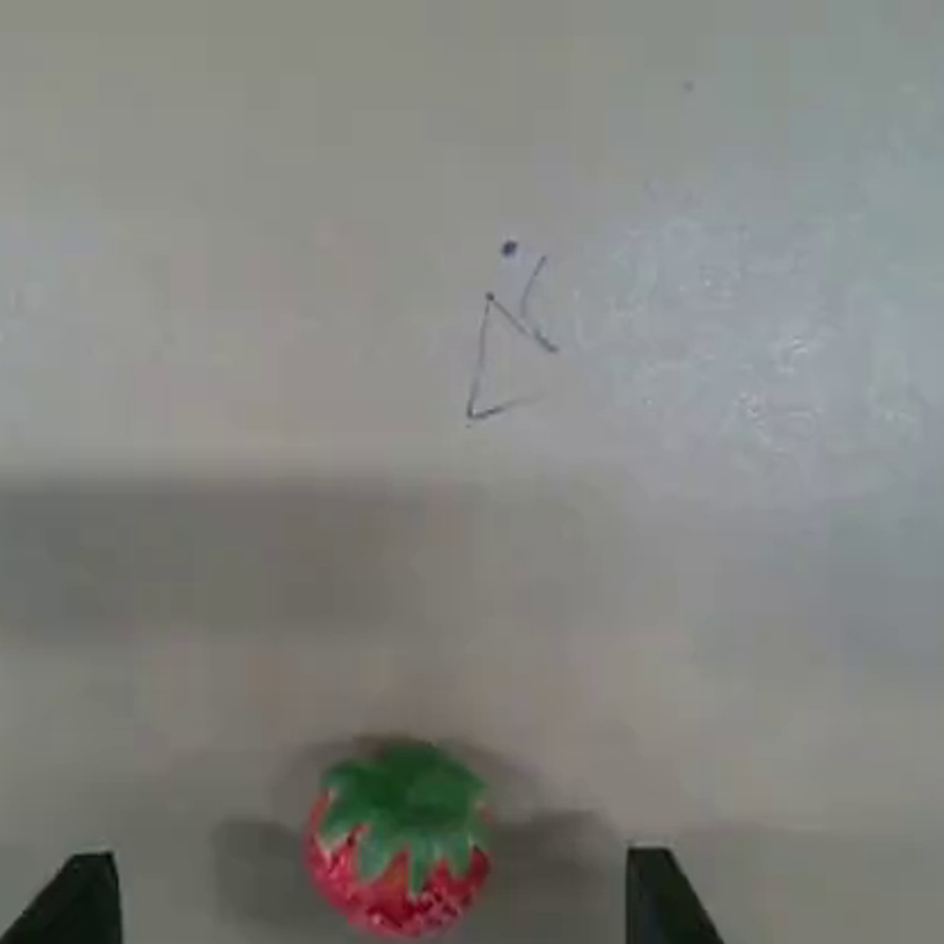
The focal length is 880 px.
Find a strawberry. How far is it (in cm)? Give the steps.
Location: (396, 838)
Endpoints: (386, 742), (403, 934)
Size in the image = √((403 - 386)² + (934 - 742)²) = 193 px
Physical size ≈ 3.3 cm
Distance from the camera = focal length · physical size / size in the image = 880 · 3.3 / 193 = 15.0 cm
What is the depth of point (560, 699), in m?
0.162
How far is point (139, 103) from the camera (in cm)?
15.3
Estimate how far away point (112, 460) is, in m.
0.160
